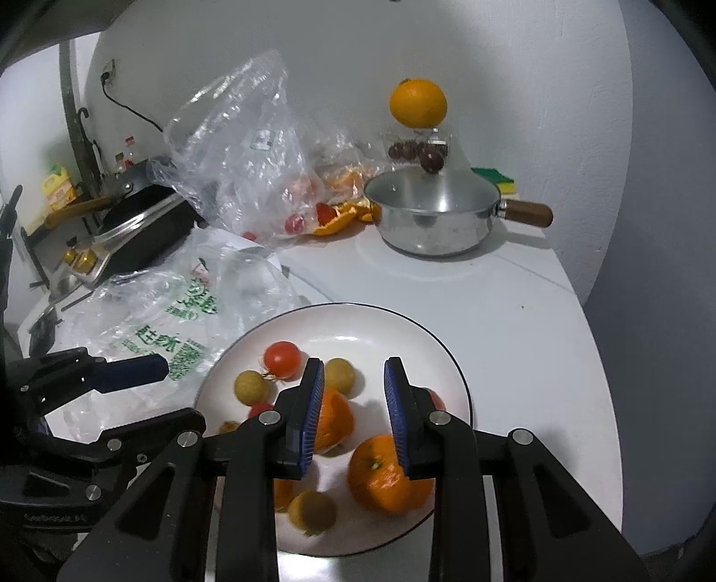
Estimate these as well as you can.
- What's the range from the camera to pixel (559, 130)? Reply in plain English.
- It's roughly 385 millimeters from the lens.
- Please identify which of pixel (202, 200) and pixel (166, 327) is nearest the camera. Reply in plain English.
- That would be pixel (166, 327).
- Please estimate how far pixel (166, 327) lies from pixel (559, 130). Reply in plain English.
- Looks like 750 millimeters.
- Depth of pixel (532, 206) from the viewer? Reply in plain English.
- 264 millimeters.
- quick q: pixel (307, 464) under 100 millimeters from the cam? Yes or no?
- yes
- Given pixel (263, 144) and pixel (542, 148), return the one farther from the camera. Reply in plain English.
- The farther one is pixel (542, 148).
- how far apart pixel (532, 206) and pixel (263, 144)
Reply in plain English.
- ~349 millimeters
